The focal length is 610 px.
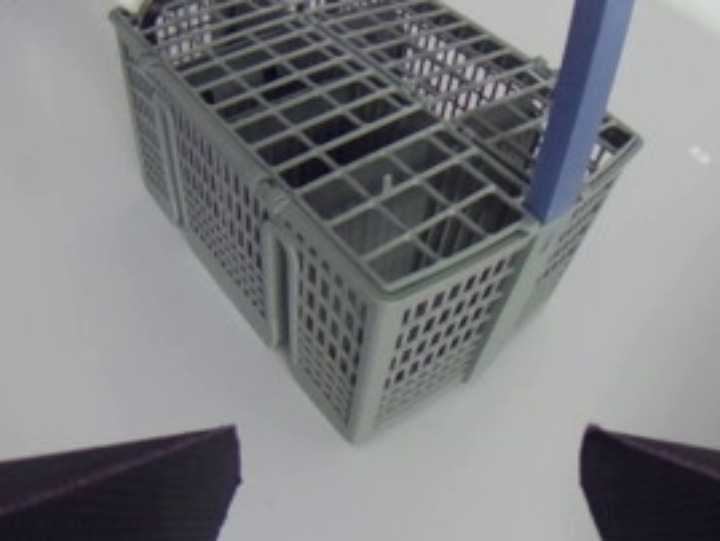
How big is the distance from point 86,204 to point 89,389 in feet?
0.41

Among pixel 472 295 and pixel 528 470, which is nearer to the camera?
pixel 472 295

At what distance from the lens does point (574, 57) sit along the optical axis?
159 millimetres

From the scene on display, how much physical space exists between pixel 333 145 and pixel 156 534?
159 millimetres

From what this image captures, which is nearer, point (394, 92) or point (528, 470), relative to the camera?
point (394, 92)

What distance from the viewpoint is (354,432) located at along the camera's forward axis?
0.26m

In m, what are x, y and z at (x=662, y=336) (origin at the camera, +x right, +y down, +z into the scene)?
(0.175, 0.038, 0.321)

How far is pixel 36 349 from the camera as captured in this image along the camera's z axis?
0.924 ft

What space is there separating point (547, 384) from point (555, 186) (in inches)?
5.55

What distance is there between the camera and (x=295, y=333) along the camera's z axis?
25.4 centimetres

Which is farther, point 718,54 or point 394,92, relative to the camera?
point 718,54

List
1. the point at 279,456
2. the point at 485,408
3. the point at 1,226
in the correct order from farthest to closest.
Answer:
the point at 1,226 > the point at 485,408 > the point at 279,456

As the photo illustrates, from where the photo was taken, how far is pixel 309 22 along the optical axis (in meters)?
0.27

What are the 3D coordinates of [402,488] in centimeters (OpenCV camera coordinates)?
(1.8, 9.6, 25.6)

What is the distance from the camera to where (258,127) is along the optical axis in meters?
0.22

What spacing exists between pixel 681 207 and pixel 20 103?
0.50 m

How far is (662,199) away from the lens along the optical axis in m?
0.40

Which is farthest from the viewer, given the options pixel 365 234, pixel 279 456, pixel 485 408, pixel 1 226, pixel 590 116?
pixel 1 226

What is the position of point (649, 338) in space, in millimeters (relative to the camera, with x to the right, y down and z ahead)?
(165, 39, 319)

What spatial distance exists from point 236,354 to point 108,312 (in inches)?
2.94

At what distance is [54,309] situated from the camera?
0.976 feet

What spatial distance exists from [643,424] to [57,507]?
0.29 meters

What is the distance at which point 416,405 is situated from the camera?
0.920 ft
